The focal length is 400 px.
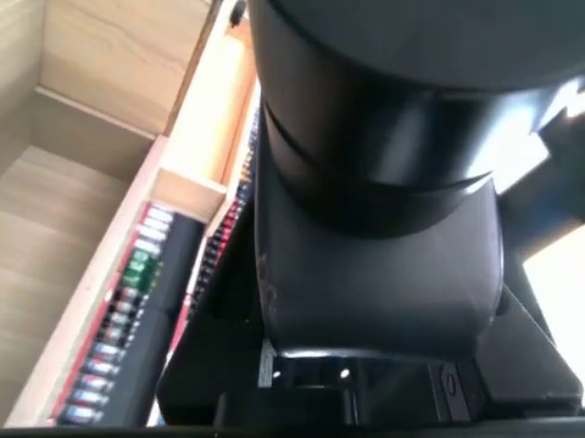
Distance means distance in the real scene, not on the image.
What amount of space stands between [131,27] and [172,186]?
12.63 inches

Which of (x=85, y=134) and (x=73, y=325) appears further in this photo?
(x=85, y=134)

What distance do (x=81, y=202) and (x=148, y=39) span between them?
0.320 m

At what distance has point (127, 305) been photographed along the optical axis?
0.695 meters

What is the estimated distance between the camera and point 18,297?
0.599 meters

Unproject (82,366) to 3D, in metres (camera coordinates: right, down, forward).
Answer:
(-0.315, 0.222, 0.604)

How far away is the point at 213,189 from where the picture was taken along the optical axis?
889mm

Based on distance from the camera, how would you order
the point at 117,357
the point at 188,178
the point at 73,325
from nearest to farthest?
1. the point at 73,325
2. the point at 117,357
3. the point at 188,178

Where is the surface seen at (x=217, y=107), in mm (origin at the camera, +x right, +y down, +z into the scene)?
(-208, -312, 1118)

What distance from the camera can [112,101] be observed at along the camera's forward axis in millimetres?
772

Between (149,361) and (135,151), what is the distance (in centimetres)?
41.6

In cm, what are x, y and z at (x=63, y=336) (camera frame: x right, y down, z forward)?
(-25.8, 13.3, 45.6)

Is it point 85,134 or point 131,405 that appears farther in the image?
point 85,134

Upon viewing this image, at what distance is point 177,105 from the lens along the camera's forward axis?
2.526 feet

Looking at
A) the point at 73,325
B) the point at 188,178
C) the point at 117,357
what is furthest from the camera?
the point at 188,178

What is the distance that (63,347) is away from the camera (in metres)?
0.449

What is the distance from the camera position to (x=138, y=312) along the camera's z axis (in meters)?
0.695

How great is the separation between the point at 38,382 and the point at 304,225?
0.471 m

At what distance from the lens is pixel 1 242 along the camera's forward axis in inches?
24.89

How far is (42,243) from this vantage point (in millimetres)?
664

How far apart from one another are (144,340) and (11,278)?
0.717 ft

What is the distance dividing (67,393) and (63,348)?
173 mm

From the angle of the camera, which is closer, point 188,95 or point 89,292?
point 89,292
